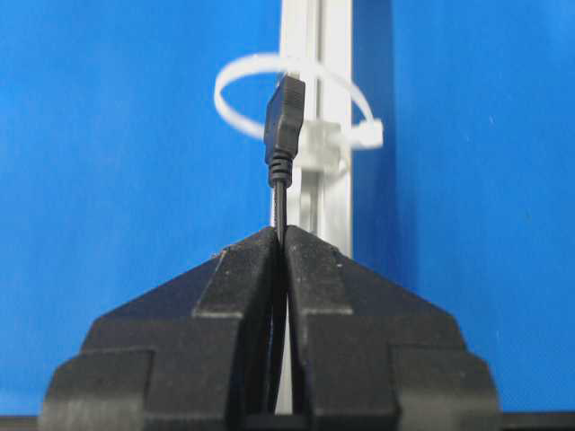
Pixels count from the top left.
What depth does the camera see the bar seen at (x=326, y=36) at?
The camera is 10 inches from the bar seen at (x=326, y=36).
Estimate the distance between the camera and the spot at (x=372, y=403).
3 inches, roughly.
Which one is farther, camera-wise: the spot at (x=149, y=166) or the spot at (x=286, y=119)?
It's the spot at (x=149, y=166).
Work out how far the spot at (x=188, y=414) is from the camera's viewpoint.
That's 3 inches.
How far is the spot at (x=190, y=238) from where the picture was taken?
Roughly 9 inches from the viewpoint.
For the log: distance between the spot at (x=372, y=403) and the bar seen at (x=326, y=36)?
Approximately 8 inches.
